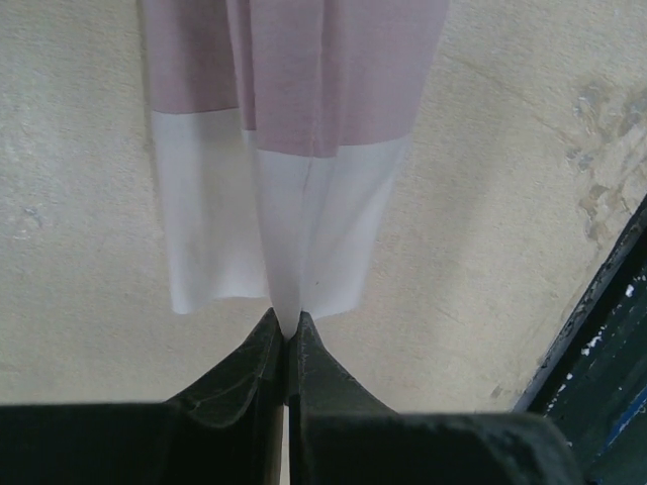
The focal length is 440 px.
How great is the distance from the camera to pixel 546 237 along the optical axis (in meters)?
0.192

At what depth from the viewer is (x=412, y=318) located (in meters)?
0.200

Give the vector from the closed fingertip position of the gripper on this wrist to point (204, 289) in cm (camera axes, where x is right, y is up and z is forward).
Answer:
(-3.5, 0.7, 1.9)

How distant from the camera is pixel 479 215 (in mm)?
179

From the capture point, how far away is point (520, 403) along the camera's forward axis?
0.830 feet

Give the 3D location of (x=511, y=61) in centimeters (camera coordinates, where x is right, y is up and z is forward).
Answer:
(6.3, 6.1, 14.9)

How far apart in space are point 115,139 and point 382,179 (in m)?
0.089

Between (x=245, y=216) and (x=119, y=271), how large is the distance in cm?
5.0

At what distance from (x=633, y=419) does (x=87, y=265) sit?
31.9 cm

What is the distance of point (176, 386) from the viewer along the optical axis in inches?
7.52

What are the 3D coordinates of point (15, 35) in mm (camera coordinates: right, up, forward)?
(-83, 56, 115)

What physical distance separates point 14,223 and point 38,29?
0.062 metres

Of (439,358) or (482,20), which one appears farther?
(439,358)

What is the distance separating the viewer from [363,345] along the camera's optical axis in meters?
0.202

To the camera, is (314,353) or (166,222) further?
(166,222)

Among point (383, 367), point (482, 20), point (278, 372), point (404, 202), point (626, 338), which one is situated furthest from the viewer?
point (626, 338)

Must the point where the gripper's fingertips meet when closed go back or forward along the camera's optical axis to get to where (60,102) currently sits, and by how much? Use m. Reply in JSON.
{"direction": "back", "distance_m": 0.023}

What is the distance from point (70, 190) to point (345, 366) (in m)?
0.137

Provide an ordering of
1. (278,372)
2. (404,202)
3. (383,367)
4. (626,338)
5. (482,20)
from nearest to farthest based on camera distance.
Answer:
(278,372) → (482,20) → (404,202) → (383,367) → (626,338)

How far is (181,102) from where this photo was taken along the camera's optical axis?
0.430ft

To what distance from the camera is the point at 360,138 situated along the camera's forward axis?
14.5 cm

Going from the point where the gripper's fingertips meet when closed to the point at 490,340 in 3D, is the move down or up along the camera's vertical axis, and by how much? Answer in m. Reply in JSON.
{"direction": "down", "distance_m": 0.024}

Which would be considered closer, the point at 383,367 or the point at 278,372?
the point at 278,372

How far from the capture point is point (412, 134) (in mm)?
154

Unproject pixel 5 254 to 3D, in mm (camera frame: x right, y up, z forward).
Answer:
(-108, -4, 144)

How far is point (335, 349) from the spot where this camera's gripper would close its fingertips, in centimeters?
5.8

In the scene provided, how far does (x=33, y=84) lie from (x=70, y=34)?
0.059ft
